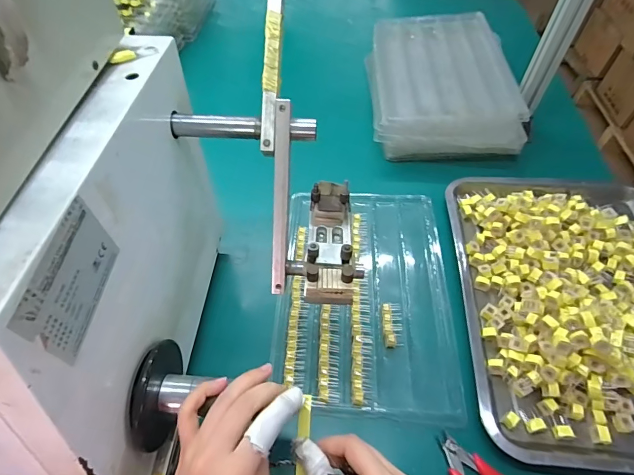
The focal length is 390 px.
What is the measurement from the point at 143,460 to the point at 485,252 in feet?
1.527

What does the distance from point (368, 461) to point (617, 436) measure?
29.1 cm

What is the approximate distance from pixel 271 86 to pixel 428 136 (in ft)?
1.104

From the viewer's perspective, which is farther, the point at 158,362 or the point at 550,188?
the point at 550,188

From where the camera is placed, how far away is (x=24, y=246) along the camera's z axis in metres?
0.191

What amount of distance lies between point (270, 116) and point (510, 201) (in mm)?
370

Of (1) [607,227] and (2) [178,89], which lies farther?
(1) [607,227]

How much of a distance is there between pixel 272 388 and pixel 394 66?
603 mm

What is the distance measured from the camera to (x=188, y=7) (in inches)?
33.63

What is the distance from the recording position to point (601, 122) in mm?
1680

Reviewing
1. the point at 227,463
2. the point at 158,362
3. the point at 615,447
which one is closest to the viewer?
the point at 227,463

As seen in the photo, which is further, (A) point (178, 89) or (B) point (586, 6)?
(B) point (586, 6)

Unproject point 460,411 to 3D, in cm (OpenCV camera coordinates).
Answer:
(15.0, 18.2, 41.7)

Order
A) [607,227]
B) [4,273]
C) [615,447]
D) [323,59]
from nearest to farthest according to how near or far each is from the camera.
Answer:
1. [4,273]
2. [615,447]
3. [607,227]
4. [323,59]

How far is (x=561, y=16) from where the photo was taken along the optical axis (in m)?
0.551

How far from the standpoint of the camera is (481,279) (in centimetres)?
50.7

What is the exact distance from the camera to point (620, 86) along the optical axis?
1587mm

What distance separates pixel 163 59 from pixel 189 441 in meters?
0.304

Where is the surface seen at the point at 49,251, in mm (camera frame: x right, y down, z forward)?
(-138, 7, 196)

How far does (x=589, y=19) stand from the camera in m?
1.865

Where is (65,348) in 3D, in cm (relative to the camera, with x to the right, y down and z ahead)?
(-14.0, 6.2, 21.2)

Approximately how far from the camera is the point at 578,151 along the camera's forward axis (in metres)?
0.716

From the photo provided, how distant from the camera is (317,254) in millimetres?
332
